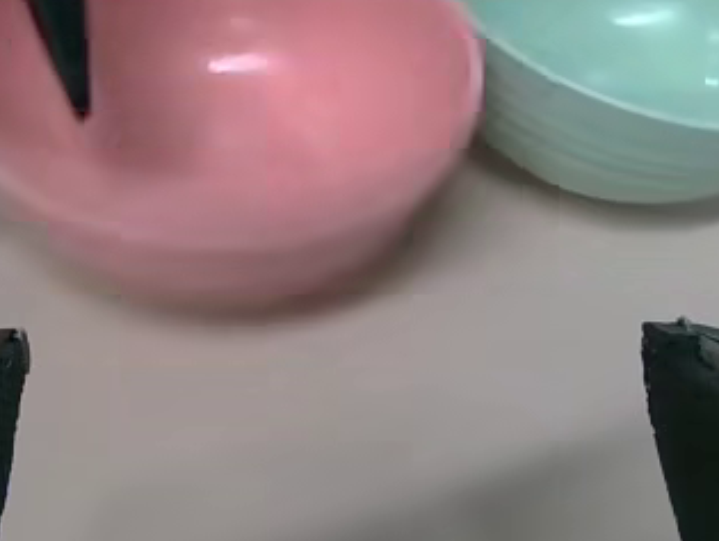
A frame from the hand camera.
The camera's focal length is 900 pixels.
Need depth of the green bowl located at [658, 7] from the camera.
~0.324 metres
depth from camera for the pink bowl located at [222, 101]
~0.266 metres
Need to know if the spot at [236, 99] is further from the camera than the spot at [706, 507]. Yes or no?
Yes
is the spot at [90, 240] nearer to camera compared to the spot at [208, 304]
Yes or no?
Yes
Is the spot at [115, 163] less than 0.1 metres away from where the picture was taken? Yes or no?
No
Taking 0.5 metres as the threshold, is the spot at [384, 336] beyond it from the camera? Yes or no?
No
How far back from the lens is the spot at [249, 398]?
~0.210 metres
What's the 3D distance the spot at [90, 240] to the green bowl located at [658, 7]?
~0.228 metres
